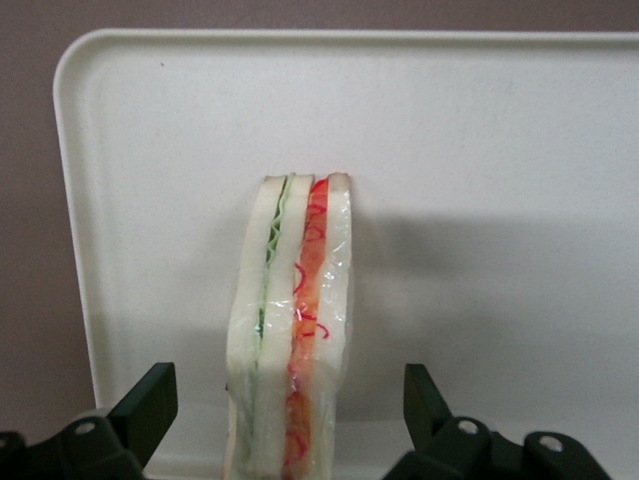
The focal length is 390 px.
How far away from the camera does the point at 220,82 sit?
199mm

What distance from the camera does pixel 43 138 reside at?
213 millimetres

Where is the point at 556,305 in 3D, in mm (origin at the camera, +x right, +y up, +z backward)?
(133, -34, -218)

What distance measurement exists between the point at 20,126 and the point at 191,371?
0.555 feet

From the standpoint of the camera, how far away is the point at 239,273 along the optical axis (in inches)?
6.40

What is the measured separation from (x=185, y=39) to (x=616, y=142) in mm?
225

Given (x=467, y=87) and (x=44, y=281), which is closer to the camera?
(x=467, y=87)

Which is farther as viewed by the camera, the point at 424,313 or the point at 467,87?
the point at 424,313

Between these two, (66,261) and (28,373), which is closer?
(66,261)

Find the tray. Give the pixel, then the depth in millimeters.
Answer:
[479, 150], 200 millimeters

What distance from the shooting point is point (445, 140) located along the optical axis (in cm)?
20.0

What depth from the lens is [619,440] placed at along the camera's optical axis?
237 mm

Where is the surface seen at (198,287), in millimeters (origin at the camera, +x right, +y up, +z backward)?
(-73, -25, -227)

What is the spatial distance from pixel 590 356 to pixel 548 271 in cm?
6.0

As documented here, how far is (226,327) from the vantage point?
0.23 metres

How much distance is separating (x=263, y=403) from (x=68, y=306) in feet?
0.55

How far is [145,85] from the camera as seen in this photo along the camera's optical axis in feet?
0.66

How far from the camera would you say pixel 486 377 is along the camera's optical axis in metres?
0.23
